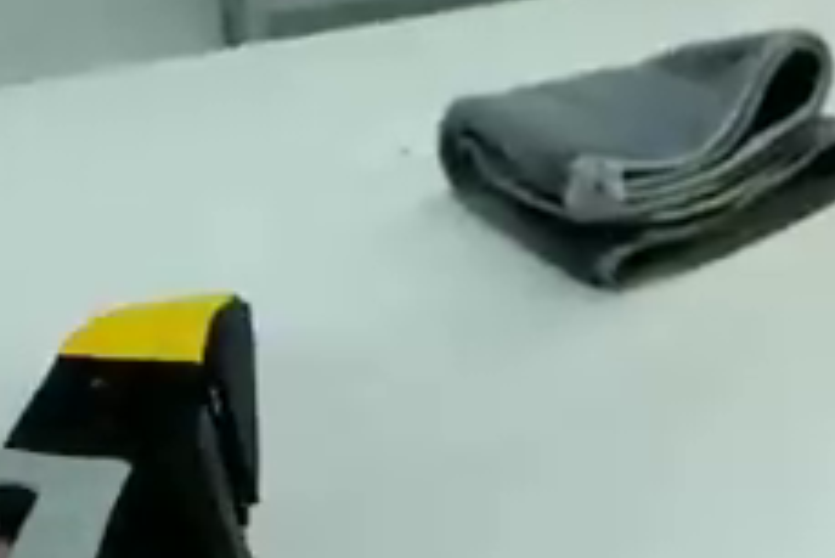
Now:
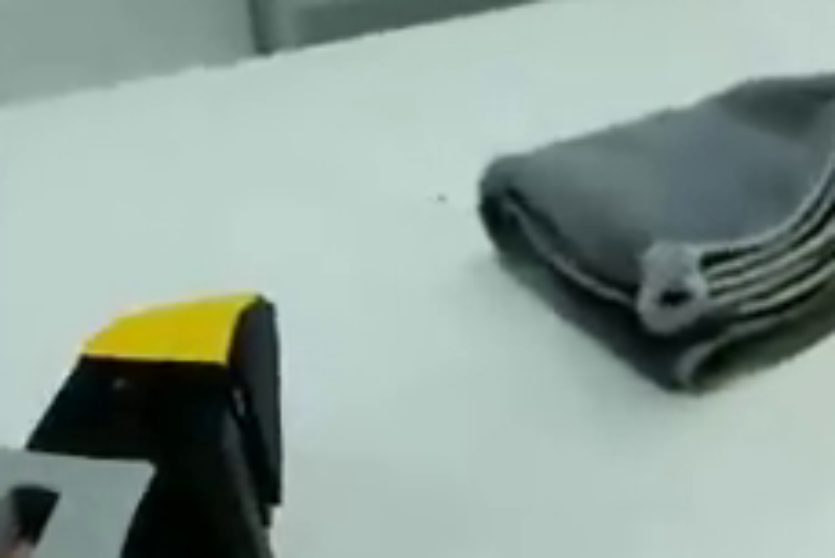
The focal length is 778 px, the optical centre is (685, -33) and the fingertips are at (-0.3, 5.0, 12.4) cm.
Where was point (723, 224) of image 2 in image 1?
[645, 150]
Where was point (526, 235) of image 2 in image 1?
[477, 165]
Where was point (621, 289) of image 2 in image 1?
[554, 200]
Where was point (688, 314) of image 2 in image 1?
[605, 211]
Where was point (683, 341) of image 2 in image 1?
[603, 237]
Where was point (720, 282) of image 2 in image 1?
[637, 193]
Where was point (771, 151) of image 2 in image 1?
[692, 98]
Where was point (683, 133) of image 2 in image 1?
[619, 86]
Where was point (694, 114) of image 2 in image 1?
[629, 72]
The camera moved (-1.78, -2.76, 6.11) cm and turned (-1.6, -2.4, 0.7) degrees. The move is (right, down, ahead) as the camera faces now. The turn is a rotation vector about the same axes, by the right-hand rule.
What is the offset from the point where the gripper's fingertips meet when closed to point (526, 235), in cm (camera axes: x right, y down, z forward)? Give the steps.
In image 1: (477, 165)
Lens distortion: significant, but it mostly cancels in the depth
Without the rotation = (477, 165) rotated by (1.6, 2.4, -0.7) degrees = (515, 142)
Disparity in y = 142 - 235 = -93 px
Pixels from centre = 142 - (-33) = 175 px
Depth = (focal length × move down - pixels from centre × move ahead) / disparity = (778 × (-2.76) - 175 × 6.11) / (-93) = (-2147.28 - 1069.25) / (-93) = -3216.53 / (-93) = 34.6 cm
Right of the camera ≈ -7.5 cm
Down from the camera ≈ 12.6 cm
From the fingertips = (right, down, depth) - fingertips = (-7.5, 12.6, 34.6) - (-0.3, 5.0, 12.4) = (-7.2, 7.6, 22.2) cm
Is that point where the fingertips would close? no
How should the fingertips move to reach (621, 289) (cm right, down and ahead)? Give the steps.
In image 1: (554, 200)
Lens distortion: too large to triangulate
Depth by eye ≈ 28.4 cm
Right of the camera ≈ -2.5 cm
Down from the camera ≈ 12.6 cm
From the fingertips = (right, down, depth) - fingertips = (-2.5, 12.6, 28.4) - (-0.3, 5.0, 12.4) = (-2.2, 7.6, 16.0) cm
Is that point where the fingertips would close? no
